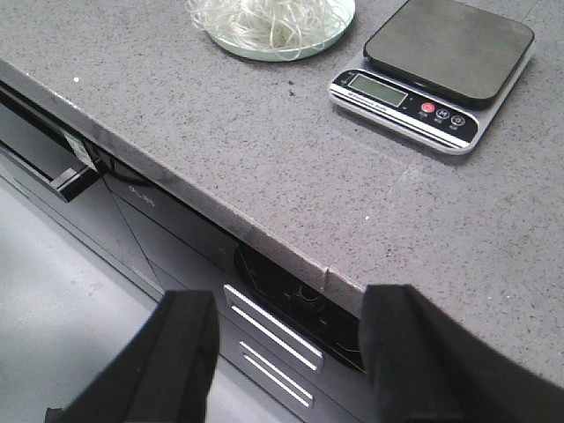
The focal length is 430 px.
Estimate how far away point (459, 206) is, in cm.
36.5
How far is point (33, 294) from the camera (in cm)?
126.5
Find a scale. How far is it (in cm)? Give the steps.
Location: (437, 70)
Edge pixels: (371, 37), (504, 98)
Apparent span = √((504 − 371)² + (98 − 37)²) = 146 px
Actual span ≈ 14.1 cm
Depth = focal length × actual span ÷ apparent span = 430 × 14.1 ÷ 146 = 41.5 cm
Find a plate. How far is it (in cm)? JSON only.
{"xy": [233, 48], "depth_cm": 46.9}
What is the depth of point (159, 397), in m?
0.075
